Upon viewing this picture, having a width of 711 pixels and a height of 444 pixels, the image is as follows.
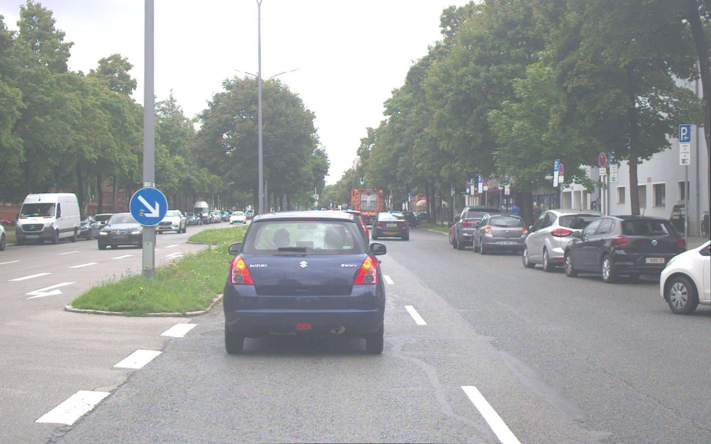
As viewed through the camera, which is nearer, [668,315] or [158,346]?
[158,346]

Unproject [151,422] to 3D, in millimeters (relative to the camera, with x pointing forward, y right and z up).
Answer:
(9174, -1459, -1472)

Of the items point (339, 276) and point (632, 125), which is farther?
point (632, 125)

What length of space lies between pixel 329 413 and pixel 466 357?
3.70 metres

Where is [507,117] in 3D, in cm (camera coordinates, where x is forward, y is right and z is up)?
(4785, 584, 375)

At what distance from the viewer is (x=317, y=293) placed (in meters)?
12.5

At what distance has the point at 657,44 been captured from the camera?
92.6ft

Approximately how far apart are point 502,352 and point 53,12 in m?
62.8

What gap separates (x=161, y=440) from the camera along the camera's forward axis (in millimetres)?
8480

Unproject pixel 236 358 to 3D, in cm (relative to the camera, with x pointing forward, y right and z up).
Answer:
(1291, -119, -142)

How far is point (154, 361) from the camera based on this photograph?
12567mm

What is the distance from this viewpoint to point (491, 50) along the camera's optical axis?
52.4m

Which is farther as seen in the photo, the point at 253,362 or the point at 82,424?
the point at 253,362

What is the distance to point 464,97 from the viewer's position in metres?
52.9

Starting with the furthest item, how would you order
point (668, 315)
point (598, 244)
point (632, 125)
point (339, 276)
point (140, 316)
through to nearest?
point (632, 125) → point (598, 244) → point (668, 315) → point (140, 316) → point (339, 276)

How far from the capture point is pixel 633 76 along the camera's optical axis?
33.1 m

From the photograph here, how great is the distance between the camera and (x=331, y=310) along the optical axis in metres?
12.5

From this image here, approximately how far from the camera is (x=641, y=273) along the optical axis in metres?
27.0

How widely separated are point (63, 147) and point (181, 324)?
57.2 m

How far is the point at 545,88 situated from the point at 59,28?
3502 centimetres

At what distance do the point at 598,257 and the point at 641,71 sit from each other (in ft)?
26.6

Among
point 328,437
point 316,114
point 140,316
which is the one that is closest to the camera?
point 328,437

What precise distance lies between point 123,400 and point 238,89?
61293 mm
